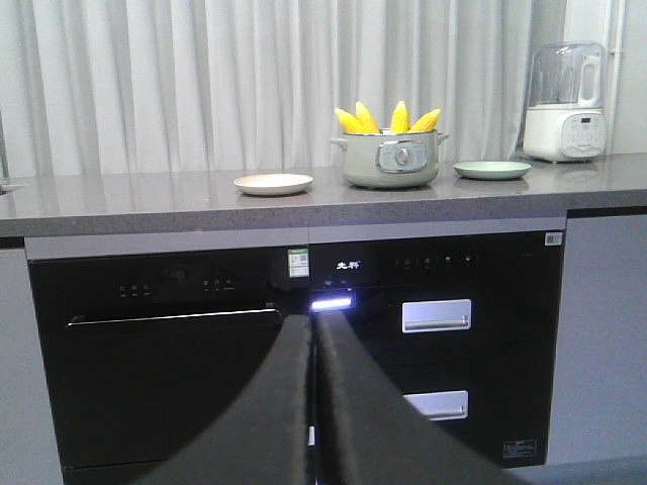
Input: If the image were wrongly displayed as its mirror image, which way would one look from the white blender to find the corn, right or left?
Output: right
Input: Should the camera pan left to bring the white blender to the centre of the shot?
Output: no
